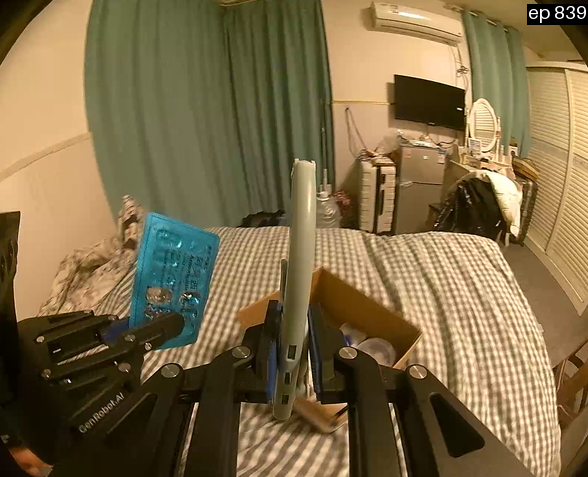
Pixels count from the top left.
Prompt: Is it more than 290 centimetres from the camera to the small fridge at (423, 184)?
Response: no

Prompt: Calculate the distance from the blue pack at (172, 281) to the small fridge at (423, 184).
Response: ~193 centimetres

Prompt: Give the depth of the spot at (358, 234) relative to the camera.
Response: ~69 centimetres

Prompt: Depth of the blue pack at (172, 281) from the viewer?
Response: ~14 centimetres

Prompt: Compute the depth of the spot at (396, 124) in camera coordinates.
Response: ~177 centimetres

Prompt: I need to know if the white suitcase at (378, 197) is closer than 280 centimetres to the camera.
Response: yes

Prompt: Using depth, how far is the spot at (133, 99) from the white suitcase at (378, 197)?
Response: ~178 centimetres

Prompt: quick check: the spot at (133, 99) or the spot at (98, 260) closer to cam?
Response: the spot at (98, 260)

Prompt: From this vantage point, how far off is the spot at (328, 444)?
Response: ~21 centimetres

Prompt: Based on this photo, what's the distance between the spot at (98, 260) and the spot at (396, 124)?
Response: ~227 centimetres

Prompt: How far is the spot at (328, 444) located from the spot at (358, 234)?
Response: ~57 centimetres

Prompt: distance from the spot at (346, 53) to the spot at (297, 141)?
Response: ~102 centimetres

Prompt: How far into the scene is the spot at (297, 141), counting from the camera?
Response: ~208 centimetres

